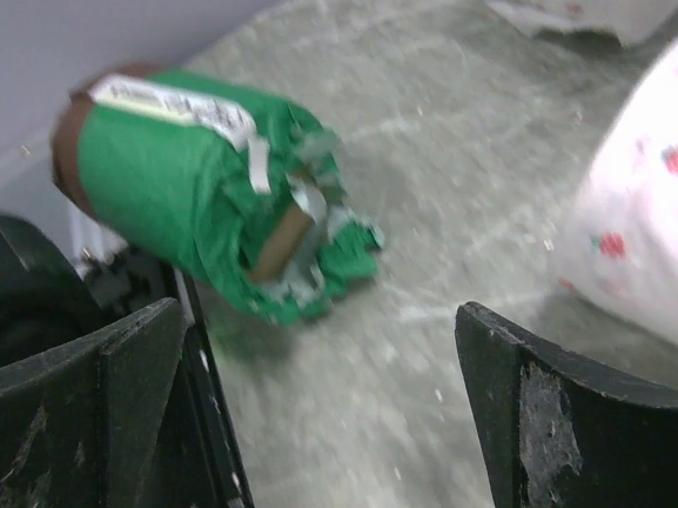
Question: What's the camera depth reading for pixel 565,376, in meters?
Answer: 0.083

Question: Please compute the straight-line distance between pixel 192,256 and pixel 522,101. [meters]
Answer: 0.220

Question: What's the range from the camera to pixel 139,382, in meters?
Answer: 0.117

Question: how far is pixel 433,248 from pixel 539,403 in real life
[meters]
Answer: 0.188

Question: Guess how far pixel 522,101 is from the lens. [meters]
Answer: 0.288

